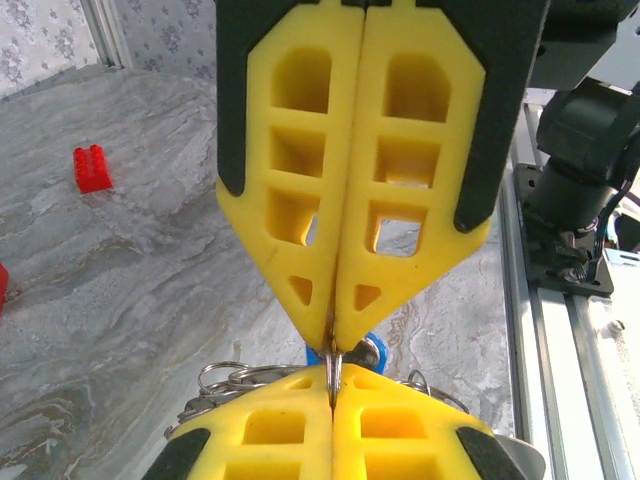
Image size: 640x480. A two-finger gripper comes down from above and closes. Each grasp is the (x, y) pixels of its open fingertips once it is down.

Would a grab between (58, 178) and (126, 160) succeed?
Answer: Yes

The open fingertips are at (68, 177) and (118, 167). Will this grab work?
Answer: Yes

